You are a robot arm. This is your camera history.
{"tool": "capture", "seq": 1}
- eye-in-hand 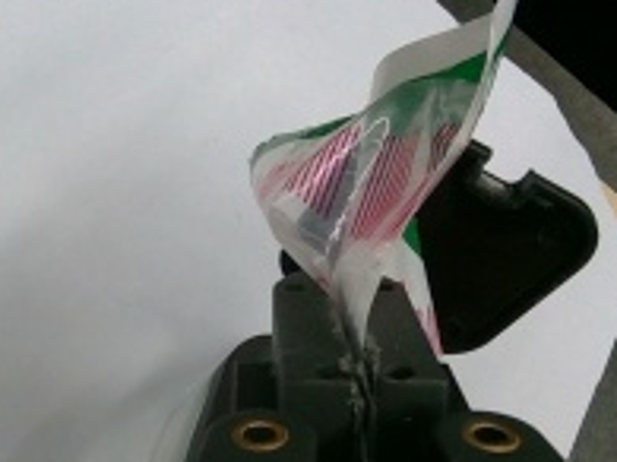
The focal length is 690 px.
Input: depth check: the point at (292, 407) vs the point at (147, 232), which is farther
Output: The point at (147, 232).
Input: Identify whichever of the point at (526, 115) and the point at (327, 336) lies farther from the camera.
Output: The point at (526, 115).
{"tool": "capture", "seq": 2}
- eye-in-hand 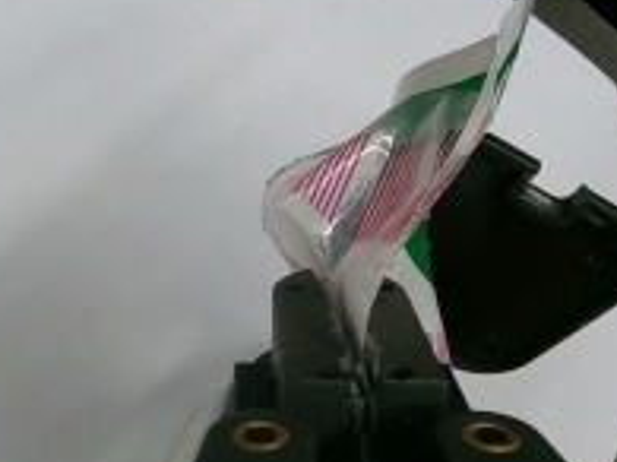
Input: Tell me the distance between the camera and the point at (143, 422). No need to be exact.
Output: Approx. 0.26 m.
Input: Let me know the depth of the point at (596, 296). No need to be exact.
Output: Approx. 0.18 m.
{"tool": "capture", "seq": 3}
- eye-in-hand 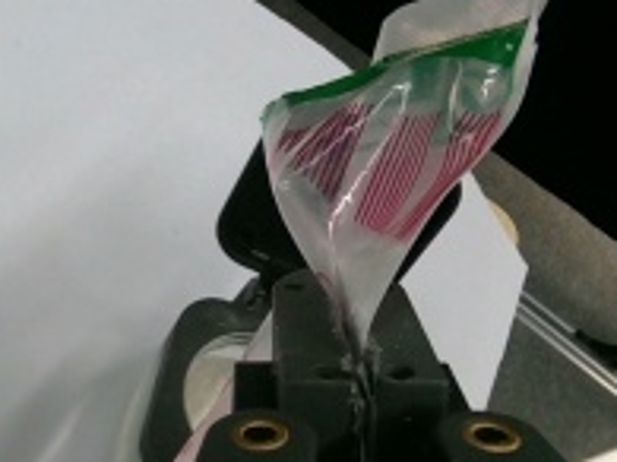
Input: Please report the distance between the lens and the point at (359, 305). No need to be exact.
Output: Approx. 0.10 m.
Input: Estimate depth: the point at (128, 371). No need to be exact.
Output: Approx. 0.32 m.
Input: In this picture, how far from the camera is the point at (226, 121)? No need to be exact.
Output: Approx. 0.44 m.
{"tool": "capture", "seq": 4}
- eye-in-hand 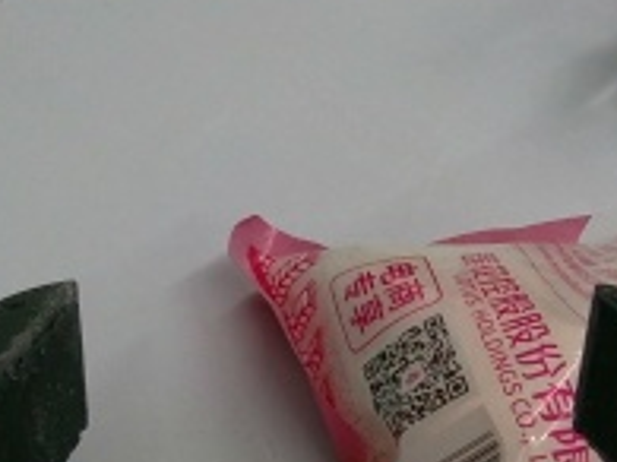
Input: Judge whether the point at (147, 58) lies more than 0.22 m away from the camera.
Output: Yes.
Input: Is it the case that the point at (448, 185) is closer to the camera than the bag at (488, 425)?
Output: No.
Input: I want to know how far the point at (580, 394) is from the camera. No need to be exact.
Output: Approx. 0.10 m.
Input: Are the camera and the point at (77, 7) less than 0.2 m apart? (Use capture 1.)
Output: No.
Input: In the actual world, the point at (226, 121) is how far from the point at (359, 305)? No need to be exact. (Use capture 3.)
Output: Approx. 0.35 m.
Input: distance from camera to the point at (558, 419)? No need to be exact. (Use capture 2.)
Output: Approx. 0.33 m.
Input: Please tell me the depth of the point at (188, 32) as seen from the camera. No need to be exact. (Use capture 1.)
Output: Approx. 0.37 m.
